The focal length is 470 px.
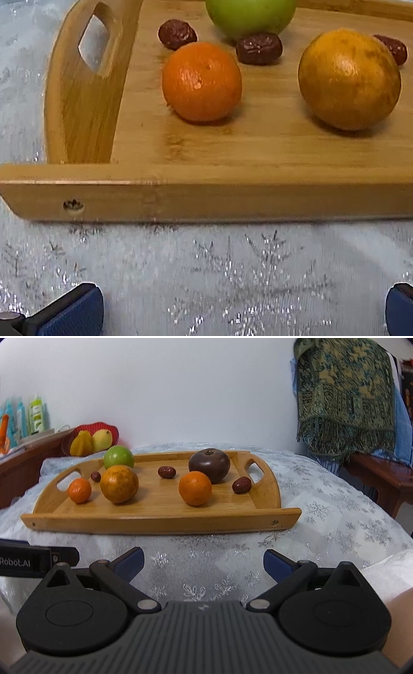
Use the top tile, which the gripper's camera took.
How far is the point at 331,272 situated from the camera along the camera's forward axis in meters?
0.181

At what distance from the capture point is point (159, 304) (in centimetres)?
16.8

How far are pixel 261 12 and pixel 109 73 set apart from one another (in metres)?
0.104

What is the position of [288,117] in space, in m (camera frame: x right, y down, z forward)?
(0.044, -0.027, 0.247)

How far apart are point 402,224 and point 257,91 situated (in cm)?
11.3

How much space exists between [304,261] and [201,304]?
47 mm

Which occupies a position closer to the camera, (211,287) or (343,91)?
(211,287)

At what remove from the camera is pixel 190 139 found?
0.226 meters

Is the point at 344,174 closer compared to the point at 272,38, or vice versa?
the point at 344,174

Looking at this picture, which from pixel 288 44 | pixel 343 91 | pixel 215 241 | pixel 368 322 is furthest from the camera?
pixel 288 44

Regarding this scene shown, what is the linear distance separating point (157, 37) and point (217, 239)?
178 mm

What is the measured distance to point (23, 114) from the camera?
24.6 cm

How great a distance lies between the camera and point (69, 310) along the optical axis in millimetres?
117

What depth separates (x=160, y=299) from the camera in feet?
0.553

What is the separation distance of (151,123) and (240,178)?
0.075 metres

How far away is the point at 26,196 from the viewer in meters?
0.175

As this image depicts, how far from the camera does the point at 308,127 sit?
0.791ft

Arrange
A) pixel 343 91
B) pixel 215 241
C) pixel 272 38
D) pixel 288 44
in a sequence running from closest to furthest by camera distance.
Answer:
pixel 215 241 < pixel 343 91 < pixel 272 38 < pixel 288 44

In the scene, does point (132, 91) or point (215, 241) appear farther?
point (132, 91)

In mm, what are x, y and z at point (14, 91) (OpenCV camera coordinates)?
(-118, -46, 263)

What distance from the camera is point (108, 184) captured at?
0.568 feet

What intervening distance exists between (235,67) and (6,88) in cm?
14.4

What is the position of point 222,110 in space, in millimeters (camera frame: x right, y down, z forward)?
(8, -28, 228)
